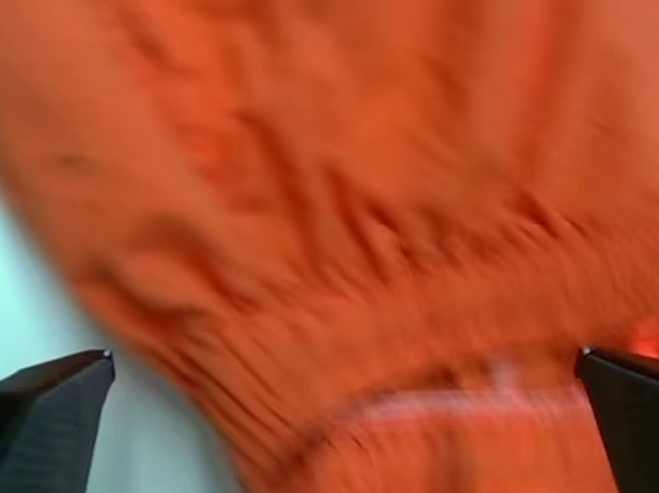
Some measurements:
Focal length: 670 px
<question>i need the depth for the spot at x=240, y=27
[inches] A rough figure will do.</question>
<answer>6</answer>
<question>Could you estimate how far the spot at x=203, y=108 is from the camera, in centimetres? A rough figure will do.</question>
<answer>14</answer>
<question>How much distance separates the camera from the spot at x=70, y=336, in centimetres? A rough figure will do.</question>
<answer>14</answer>
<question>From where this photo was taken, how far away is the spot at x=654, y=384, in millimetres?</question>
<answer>86</answer>
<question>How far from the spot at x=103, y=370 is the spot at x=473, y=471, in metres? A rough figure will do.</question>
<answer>0.09</answer>
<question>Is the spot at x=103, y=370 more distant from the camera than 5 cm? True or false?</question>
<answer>true</answer>
